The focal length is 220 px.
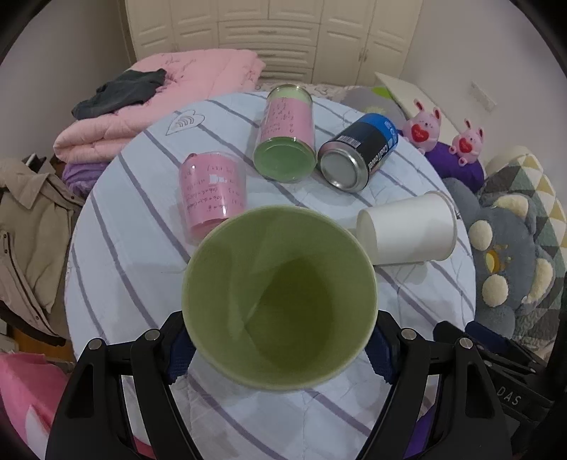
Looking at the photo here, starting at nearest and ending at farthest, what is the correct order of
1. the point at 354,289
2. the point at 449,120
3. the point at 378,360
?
the point at 378,360, the point at 354,289, the point at 449,120

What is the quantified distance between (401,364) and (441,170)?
0.72 meters

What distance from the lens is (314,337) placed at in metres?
0.12

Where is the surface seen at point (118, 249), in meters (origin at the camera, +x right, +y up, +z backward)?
(-0.175, -0.018, -0.192)

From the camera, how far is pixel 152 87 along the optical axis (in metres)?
0.64

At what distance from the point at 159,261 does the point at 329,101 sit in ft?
1.25

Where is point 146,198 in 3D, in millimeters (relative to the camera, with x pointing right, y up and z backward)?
(-158, 41, -226)

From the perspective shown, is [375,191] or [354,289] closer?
[354,289]

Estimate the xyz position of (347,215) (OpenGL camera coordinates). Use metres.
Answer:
(0.074, 0.019, -0.228)

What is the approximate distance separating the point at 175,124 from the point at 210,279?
1.013 ft

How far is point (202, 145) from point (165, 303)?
208 millimetres

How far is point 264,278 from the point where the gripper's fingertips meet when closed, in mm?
11

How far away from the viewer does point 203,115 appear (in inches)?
12.02

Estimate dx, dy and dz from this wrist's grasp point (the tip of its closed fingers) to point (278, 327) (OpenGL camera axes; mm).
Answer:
(0, -26, -1)

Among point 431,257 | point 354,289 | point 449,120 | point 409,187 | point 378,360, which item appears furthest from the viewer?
point 449,120

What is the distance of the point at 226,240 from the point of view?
0.10 m

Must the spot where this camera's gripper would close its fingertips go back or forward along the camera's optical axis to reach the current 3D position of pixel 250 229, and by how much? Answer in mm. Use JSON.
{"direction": "back", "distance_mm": 20}

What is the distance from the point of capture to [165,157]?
25.9 cm

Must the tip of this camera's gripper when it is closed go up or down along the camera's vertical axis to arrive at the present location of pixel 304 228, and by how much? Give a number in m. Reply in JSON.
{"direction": "up", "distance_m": 0.037}

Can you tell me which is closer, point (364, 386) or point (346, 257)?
point (346, 257)

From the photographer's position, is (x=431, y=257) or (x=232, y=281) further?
(x=431, y=257)

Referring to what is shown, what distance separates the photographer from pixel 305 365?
0.325ft

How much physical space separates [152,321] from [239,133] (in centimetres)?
25.9

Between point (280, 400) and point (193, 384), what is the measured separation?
0.240ft

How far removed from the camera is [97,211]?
214 mm

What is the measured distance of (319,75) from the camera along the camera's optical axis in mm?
1492

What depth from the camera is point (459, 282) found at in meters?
0.19
